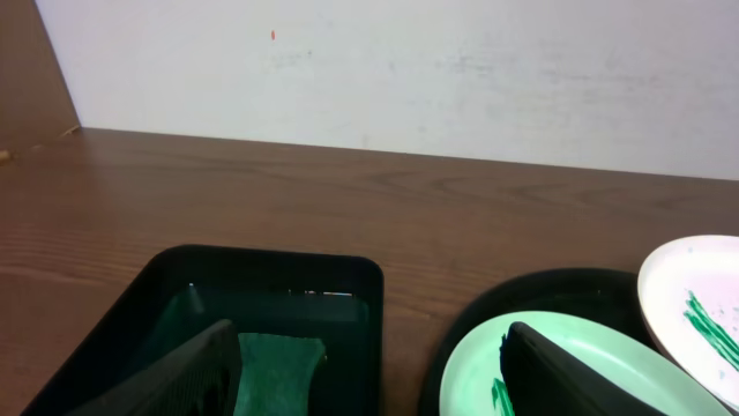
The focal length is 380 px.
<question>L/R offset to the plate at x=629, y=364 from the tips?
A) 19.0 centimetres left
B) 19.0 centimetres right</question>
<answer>B) 19.0 centimetres right</answer>
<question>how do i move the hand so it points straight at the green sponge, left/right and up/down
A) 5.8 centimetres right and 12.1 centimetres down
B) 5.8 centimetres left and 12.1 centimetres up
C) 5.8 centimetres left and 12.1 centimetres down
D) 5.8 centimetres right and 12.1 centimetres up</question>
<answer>C) 5.8 centimetres left and 12.1 centimetres down</answer>
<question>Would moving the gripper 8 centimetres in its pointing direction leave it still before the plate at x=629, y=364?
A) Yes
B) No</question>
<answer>A) Yes</answer>
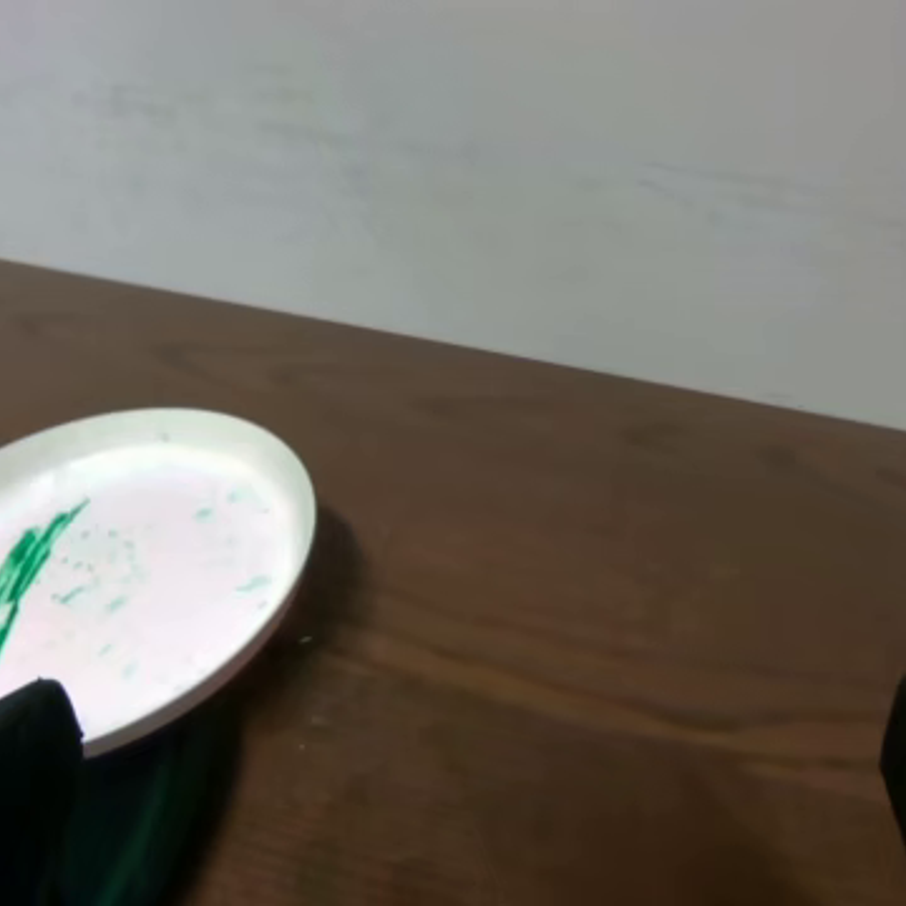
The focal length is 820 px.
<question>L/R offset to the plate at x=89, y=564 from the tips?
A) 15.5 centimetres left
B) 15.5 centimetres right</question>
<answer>A) 15.5 centimetres left</answer>
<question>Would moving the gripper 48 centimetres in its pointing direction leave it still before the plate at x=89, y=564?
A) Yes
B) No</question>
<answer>B) No</answer>
